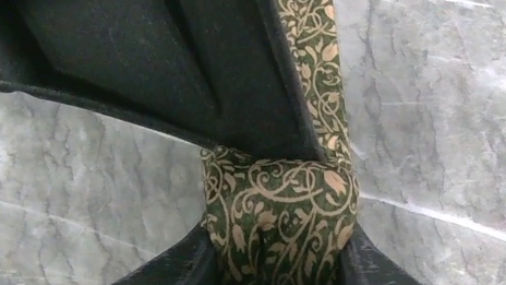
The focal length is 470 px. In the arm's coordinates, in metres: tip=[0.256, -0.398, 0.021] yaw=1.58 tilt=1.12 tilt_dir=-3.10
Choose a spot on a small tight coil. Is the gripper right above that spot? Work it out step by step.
Small tight coil: pixel (281, 225)
Spot straight below the gripper: (289, 217)
Offset right in the picture ≈ 0.002 m
Offset up in the picture ≈ -0.006 m
Picture right, in the arm's axes = (cos(yaw), sin(yaw)) = (cos(1.58), sin(1.58)) = (-0.009, 1.000)
Picture up, in the arm's axes = (-sin(yaw), cos(yaw)) = (-1.000, -0.009)
Move = offset right * picture right + offset up * picture up = 0.002 * (-0.009, 1.000) + (-0.006) * (-1.000, -0.009) = (0.006, 0.002) m
Goal = tip + move = (0.256, -0.398) + (0.006, 0.002) = (0.262, -0.396) m
Distance to move = sqrt(0.006^2 + 0.002^2) = 0.006 m
Lined up (within 0.02 m)? 0.006 < 0.02, so yes
